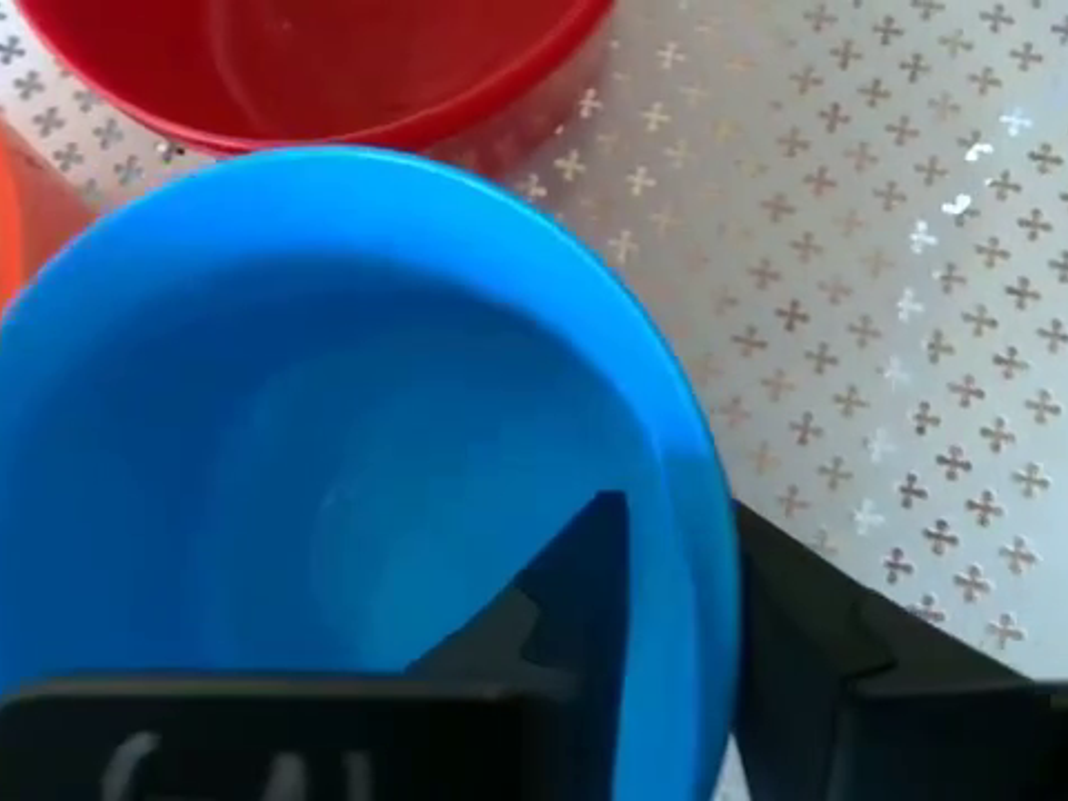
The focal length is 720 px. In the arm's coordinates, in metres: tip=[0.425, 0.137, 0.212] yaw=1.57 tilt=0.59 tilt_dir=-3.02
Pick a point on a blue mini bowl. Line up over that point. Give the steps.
Blue mini bowl: at (297, 490)
Where the gripper would land: (678, 550)
Gap right in the picture ≈ -0.068 m
Gap up in the picture ≈ 0.009 m
Picture right, in the arm's axes = (cos(yaw), sin(yaw)) = (cos(1.57), sin(1.57)) = (0.001, 1.000)
Picture up, in the arm's axes = (-sin(yaw), cos(yaw)) = (-1.000, 0.001)
Move = gap right · picture right + gap up · picture up = -0.068 · (0.001, 1.000) + 0.009 · (-1.000, 0.001) = (-0.009, -0.068) m
New position = tip + move = (0.425, 0.137) + (-0.009, -0.068) = (0.416, 0.069) m
Length of the move = √((-0.009)² + (-0.068)²) = 0.069 m
Lined up before the move (within 0.02 m)? 0.069 ≥ 0.02, so no
